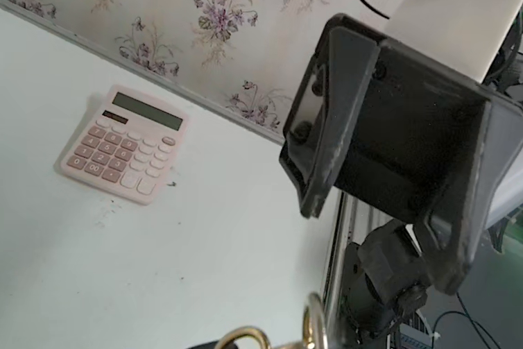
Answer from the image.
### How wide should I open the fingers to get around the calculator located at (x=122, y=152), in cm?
About 12.0 cm

